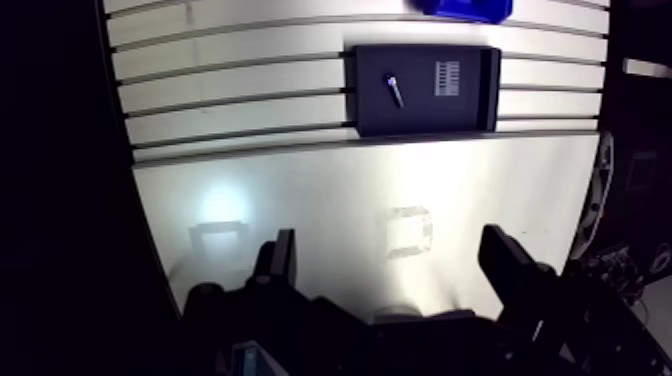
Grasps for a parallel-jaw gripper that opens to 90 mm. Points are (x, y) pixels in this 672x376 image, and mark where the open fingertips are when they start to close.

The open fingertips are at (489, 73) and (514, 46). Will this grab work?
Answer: No

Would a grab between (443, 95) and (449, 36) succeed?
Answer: No

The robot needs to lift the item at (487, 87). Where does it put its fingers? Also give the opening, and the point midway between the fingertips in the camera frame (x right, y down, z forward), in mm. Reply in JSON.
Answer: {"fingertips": [[469, 71], [504, 82]], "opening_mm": 62, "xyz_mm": [242, -168, 506]}

